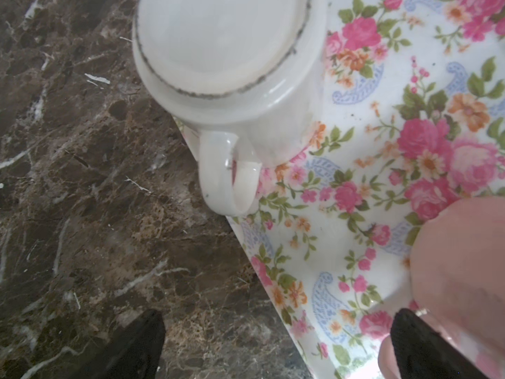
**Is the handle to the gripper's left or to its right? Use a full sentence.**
To grasp the handle, the jaws have to slide left.

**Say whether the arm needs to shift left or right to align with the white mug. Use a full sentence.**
To reach the white mug, the hand has to go left.

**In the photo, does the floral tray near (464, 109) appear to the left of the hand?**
No.

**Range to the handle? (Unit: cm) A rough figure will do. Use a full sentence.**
Looking through the camera, the handle is about 10 cm away.

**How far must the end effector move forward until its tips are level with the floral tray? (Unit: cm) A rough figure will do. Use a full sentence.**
The axial distance from the jaws to the floral tray is 9 cm.

